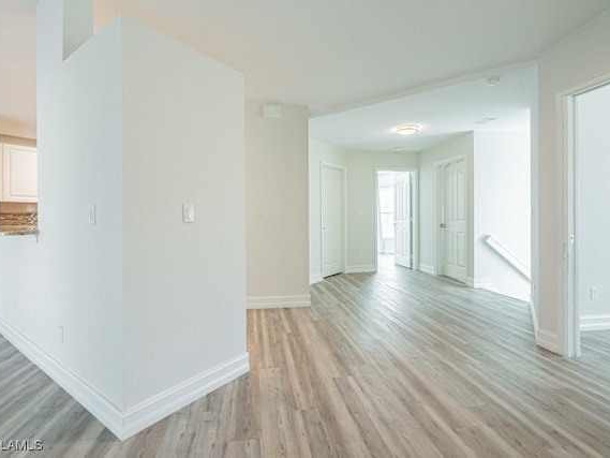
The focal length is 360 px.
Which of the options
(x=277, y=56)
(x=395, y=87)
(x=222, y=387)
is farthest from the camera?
(x=395, y=87)

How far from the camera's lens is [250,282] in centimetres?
458

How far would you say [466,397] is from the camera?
88.6 inches

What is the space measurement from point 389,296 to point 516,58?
3.28 metres

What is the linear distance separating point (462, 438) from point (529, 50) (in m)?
3.15

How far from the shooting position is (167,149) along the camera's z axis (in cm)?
211

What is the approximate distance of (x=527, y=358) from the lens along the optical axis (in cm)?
286

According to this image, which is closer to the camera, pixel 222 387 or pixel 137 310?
pixel 137 310

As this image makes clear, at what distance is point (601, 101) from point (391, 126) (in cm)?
265

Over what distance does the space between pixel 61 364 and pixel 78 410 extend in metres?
0.47

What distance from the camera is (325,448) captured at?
176cm

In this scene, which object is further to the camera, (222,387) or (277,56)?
(277,56)

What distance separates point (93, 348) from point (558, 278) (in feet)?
11.3

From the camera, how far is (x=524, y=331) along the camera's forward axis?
11.6ft

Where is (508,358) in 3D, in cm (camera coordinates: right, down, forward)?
(165, 105, 287)

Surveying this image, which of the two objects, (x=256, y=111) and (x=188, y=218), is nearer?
(x=188, y=218)

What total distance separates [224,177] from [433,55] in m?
2.22

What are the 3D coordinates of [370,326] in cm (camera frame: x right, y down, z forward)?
(69, 102, 376)

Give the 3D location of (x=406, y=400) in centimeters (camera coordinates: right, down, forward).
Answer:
(63, 107, 222)

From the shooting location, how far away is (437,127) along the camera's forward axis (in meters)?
5.70

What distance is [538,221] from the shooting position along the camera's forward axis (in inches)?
128

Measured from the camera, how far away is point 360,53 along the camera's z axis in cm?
319

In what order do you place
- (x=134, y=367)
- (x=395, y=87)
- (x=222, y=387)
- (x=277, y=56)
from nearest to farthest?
(x=134, y=367) < (x=222, y=387) < (x=277, y=56) < (x=395, y=87)
